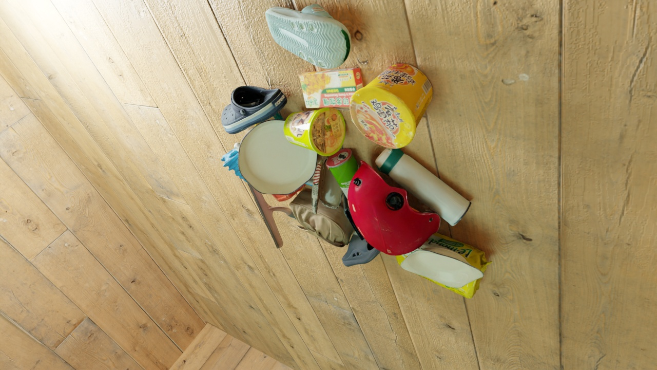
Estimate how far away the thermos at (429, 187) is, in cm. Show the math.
Edge pixels: (380, 152), (463, 216)
True size parallel to the image plane ≈ 23.2 cm
Size in the image = √((463 − 380)² + (216 − 152)²) = 105 px
Focal length ≈ 470 px
Depth = focal length × true size / size in the image = 470 × 23.2 / 105 = 103.8 cm
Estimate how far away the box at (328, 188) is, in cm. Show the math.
Edge pixels: (322, 156), (314, 213)
True size parallel to the image plane ≈ 15.1 cm
Size in the image = √((322 − 314)² + (213 − 156)²) = 58 px
Depth = focal length × true size / size in the image = 470 × 15.1 / 58 = 122.4 cm
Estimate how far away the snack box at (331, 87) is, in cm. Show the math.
Edge pixels: (302, 92), (364, 85)
True size parallel to the image plane ≈ 13.3 cm
Size in the image = √((364 − 302)² + (92 − 85)²) = 62 px
Depth = focal length × true size / size in the image = 470 × 13.3 / 62 = 100.8 cm
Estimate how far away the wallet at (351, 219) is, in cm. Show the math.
Edge pixels: (343, 196), (362, 239)
True size parallel to the image plane ≈ 12.6 cm
Size in the image = √((362 − 343)² + (239 − 196)²) = 47 px
Depth = focal length × true size / size in the image = 470 × 12.6 / 47 = 126.0 cm
